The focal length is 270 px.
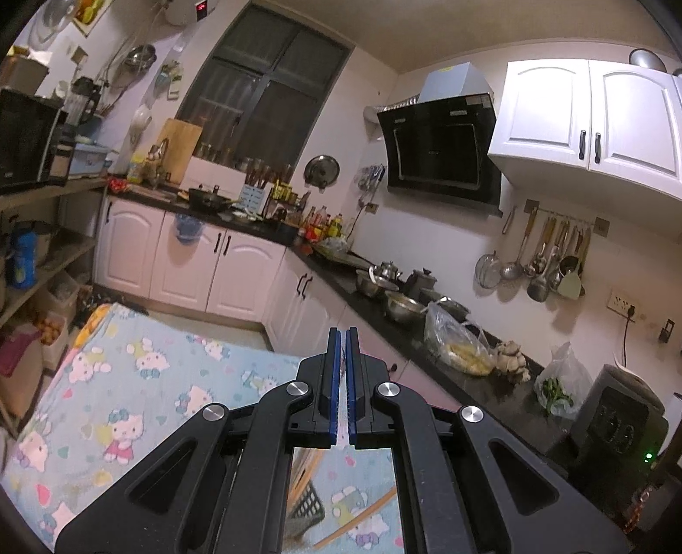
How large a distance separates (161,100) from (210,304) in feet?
5.31

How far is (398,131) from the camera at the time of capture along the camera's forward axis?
1466mm

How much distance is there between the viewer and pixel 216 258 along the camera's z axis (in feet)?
4.98

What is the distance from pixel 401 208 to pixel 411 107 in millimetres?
692

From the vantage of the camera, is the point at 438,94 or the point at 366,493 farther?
the point at 438,94

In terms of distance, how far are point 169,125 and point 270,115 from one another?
0.86 m

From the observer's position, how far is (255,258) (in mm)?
1634

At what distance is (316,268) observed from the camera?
1301mm

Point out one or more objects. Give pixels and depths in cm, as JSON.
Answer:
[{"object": "rail", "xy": [555, 213], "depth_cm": 85.8}]

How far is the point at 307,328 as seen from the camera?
49.79 inches

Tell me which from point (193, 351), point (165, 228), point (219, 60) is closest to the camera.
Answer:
point (193, 351)

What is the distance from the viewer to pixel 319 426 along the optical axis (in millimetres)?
67

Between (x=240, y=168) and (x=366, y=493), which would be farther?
(x=240, y=168)

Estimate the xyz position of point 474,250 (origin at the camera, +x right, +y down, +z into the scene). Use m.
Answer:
(0.659, -0.129, 1.204)

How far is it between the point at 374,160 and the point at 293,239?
1.01 meters

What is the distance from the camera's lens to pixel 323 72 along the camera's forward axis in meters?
1.93

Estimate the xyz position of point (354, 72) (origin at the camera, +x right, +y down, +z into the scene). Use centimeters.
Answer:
(12.8, -191.7, 196.5)

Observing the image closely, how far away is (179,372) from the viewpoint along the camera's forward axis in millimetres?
471
